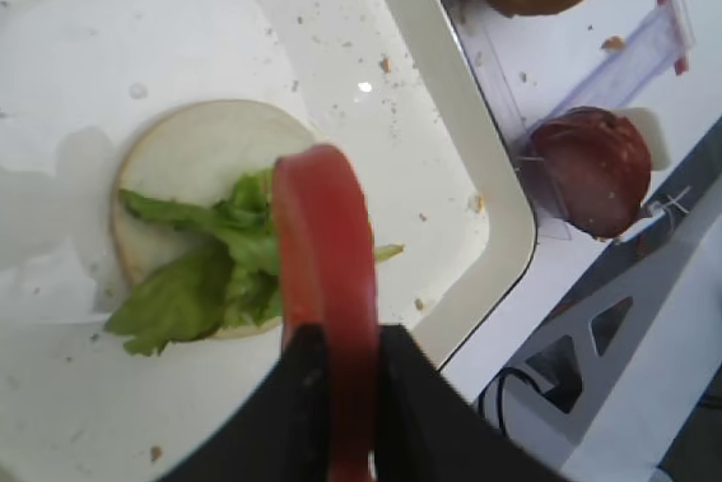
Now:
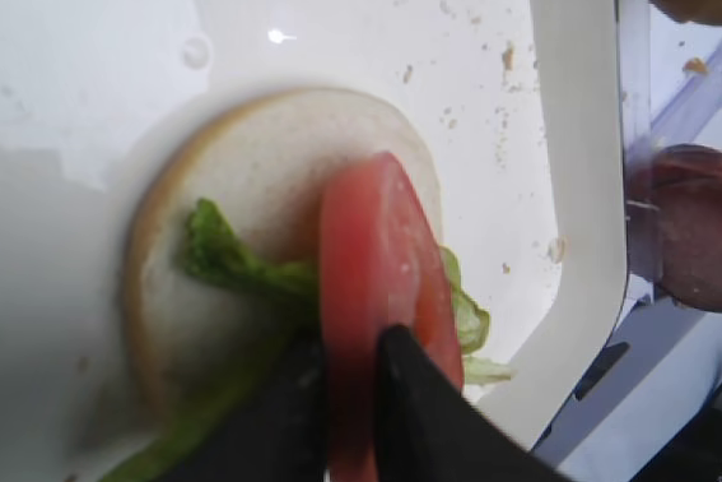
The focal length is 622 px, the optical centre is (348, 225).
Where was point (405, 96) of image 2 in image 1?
[295, 100]
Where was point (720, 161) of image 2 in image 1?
[591, 115]
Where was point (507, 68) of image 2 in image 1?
[386, 71]
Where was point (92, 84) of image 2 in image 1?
[81, 115]
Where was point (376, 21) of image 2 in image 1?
[261, 56]
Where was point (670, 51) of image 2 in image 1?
[580, 35]
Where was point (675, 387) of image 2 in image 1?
[686, 333]
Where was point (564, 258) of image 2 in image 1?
[484, 209]
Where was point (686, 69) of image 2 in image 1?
[606, 47]
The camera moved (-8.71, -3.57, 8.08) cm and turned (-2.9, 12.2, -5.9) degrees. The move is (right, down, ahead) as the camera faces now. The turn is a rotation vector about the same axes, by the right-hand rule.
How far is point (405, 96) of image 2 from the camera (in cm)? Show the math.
Match in image 1: (295, 100)
Lens distortion: small
Without the rotation = (295, 100) rotated by (2.9, -12.2, 5.9) degrees = (172, 49)
Shift in x = 172 − 405 = -233 px
Pixels from centre = 172 − 348 = -176 px
Depth = (focal length × move right − pixels from centre × move ahead) / shift = (622 × (-8.71) − (-176) × 8.08) / (-233) = (-5417.62 − (-1422.08)) / (-233) = -3995.54 / (-233) = 17.1 cm
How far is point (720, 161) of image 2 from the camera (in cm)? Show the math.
Match in image 1: (591, 115)
Lens distortion: small
Without the rotation = (591, 115) rotated by (2.9, -12.2, 5.9) degrees = (461, 107)
Shift in x = 461 − 720 = -259 px
Pixels from centre = 461 − 348 = 113 px
Depth = (focal length × move right − pixels from centre × move ahead) / shift = (622 × (-8.71) − 113 × 8.08) / (-259) = (-5417.62 − 913.04) / (-259) = -6330.66 / (-259) = 24.4 cm
